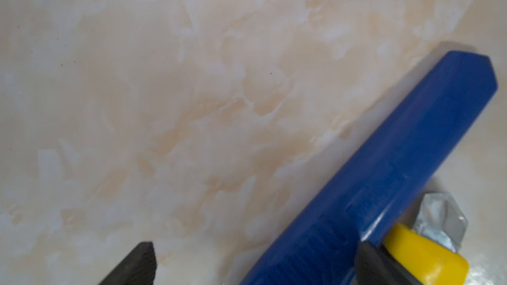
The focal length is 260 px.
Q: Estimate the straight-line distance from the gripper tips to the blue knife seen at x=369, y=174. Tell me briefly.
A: About 5.2 cm.
